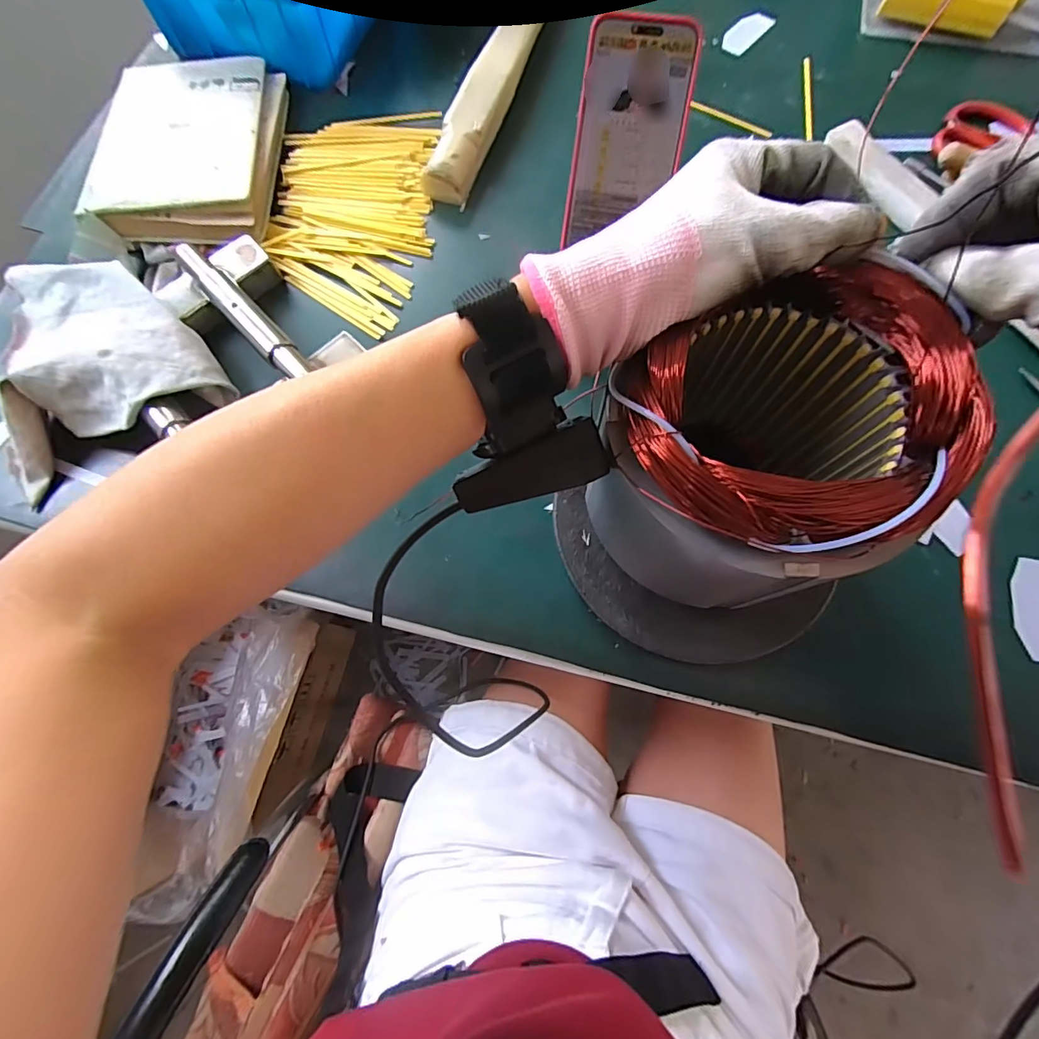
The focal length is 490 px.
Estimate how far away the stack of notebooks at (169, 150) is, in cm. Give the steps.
Edges: (93, 153), (281, 153)
True span ~ 17.5 cm
Apparent span = 281 - 93 = 188 px
Distance = focal length * true span / apparent span = 490 * 17.5 / 188 = 45.6 cm
